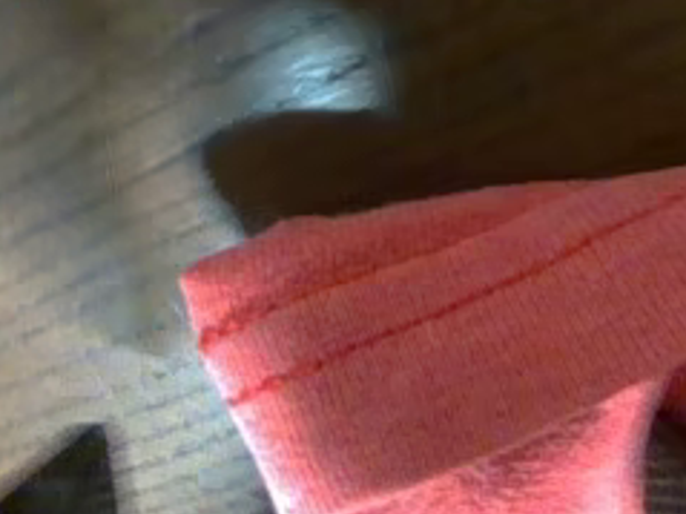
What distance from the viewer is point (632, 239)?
3.10 inches

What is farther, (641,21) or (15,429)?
(15,429)

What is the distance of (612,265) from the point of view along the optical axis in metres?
0.078

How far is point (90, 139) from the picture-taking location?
0.094 m

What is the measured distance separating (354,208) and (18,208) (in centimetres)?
3.6

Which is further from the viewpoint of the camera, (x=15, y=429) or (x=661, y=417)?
(x=15, y=429)

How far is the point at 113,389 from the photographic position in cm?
11.4

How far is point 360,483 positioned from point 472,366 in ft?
0.045

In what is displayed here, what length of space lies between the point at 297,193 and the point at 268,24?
1.8 centimetres

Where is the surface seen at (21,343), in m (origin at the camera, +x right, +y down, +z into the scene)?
(-0.037, 0.010, 0.112)

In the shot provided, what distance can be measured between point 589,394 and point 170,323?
5.0 centimetres

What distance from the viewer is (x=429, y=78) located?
0.085 m

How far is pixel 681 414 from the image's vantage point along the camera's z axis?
0.086 metres

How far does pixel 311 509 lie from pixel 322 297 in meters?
0.018

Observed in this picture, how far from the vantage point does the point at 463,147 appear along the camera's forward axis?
0.291 ft

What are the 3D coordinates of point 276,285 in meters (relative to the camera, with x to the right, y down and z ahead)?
(-0.006, 0.002, 0.083)

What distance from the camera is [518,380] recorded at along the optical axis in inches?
3.09

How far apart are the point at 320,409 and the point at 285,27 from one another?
34 mm

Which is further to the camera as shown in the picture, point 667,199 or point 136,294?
point 136,294

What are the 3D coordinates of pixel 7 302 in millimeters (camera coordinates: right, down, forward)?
(-38, 5, 108)

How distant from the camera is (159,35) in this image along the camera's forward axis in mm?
86
